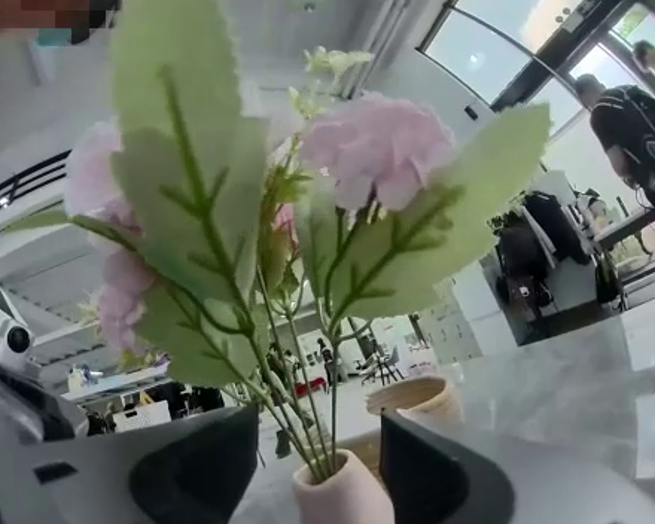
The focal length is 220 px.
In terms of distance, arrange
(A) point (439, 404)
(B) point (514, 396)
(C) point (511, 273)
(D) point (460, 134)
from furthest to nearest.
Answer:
(D) point (460, 134) → (C) point (511, 273) → (B) point (514, 396) → (A) point (439, 404)

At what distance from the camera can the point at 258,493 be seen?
24.2cm

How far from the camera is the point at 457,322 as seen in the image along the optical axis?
9.460ft

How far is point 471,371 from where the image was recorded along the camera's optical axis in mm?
439

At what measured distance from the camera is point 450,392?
0.204m

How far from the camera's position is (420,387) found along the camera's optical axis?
292mm

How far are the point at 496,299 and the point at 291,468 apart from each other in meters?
2.843

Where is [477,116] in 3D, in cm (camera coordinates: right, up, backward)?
(192.4, 193.1, -245.3)

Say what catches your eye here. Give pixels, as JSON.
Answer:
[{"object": "flower stems", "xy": [313, 451]}, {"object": "small pink vase", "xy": [344, 521]}]

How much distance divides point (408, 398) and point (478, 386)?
0.577 feet

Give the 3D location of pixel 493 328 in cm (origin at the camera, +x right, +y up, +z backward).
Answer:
(204.8, -74.2, -234.4)

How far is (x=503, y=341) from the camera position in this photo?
2232 mm

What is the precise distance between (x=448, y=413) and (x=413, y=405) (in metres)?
0.122

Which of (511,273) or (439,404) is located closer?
(439,404)

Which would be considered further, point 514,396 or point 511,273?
point 511,273

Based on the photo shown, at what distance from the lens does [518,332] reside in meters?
2.191

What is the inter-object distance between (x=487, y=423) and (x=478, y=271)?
2752 mm

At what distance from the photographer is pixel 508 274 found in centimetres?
198.2
